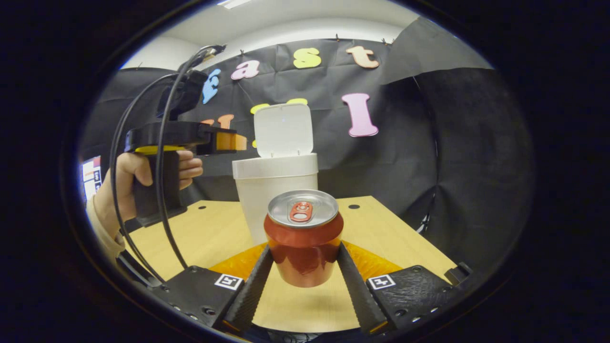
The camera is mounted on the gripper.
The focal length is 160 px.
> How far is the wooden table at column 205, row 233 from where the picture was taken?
~473 millimetres
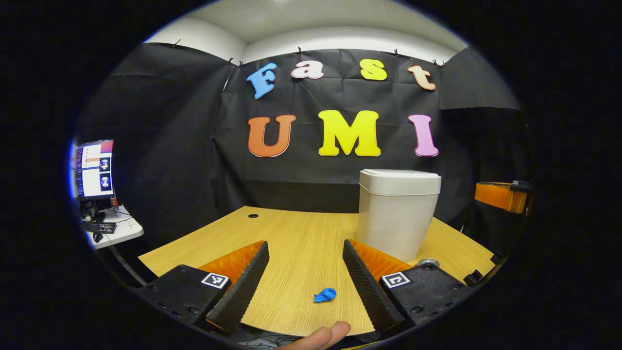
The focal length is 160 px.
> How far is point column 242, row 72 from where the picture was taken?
~928 millimetres
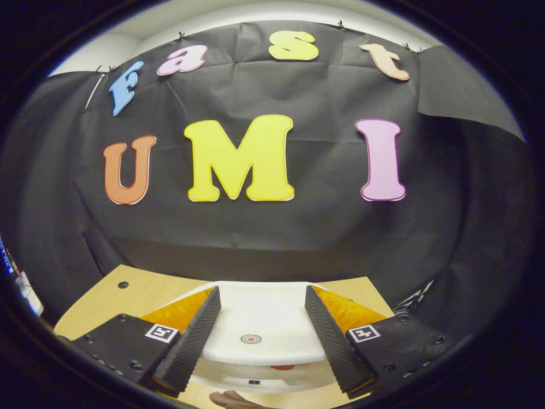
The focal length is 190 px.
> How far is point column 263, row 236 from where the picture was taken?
~585 millimetres
